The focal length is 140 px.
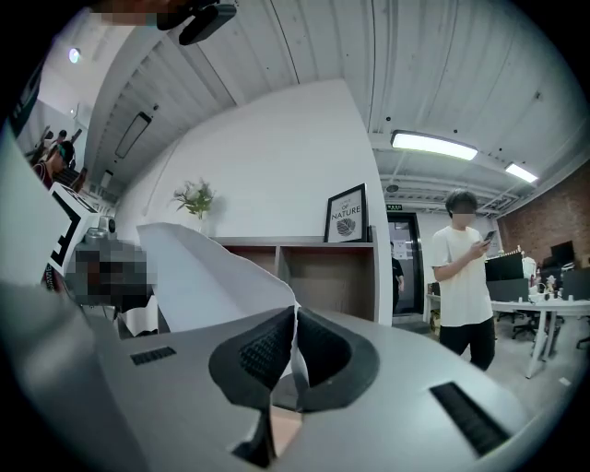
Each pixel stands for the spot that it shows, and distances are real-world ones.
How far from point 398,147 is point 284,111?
1232 mm

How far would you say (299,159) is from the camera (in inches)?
25.00

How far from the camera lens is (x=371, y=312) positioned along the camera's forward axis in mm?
311

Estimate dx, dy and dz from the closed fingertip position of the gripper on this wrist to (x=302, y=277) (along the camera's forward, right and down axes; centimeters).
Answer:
(36.6, 2.2, 8.8)

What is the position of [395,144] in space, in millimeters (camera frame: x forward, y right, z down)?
(1132, 1009, -974)

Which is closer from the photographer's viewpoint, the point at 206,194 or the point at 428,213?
the point at 206,194

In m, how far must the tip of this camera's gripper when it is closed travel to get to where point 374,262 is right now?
0.289

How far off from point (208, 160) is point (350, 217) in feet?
3.517

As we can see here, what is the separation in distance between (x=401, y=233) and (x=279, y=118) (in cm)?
350.5

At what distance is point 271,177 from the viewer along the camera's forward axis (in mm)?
643

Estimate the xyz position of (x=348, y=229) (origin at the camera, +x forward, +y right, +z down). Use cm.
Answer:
(41.7, 15.2, -2.5)

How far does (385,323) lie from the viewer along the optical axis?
366 millimetres

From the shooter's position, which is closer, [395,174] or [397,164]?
[397,164]

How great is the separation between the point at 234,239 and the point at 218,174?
49.4 cm

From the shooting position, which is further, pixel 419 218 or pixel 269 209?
pixel 419 218

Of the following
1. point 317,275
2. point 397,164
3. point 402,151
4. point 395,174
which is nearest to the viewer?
point 317,275

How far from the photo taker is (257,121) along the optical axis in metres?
0.861

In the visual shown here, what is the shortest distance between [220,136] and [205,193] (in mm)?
759

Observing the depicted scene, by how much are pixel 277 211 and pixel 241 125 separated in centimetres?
92.6

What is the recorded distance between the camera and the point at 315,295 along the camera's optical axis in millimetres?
447

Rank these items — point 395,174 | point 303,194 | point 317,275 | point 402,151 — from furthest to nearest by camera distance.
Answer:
point 395,174 > point 402,151 > point 303,194 > point 317,275

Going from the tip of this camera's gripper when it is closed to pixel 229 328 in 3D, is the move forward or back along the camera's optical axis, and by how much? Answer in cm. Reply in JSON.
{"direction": "back", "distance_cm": 4.2}

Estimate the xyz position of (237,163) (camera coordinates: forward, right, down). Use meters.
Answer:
(0.749, -0.370, -0.445)

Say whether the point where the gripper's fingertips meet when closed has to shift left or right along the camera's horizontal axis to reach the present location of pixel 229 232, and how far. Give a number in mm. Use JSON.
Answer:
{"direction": "left", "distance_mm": 319}

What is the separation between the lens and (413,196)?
8.730 ft

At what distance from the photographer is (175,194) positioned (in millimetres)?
512

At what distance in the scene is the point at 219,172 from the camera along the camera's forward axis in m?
0.772
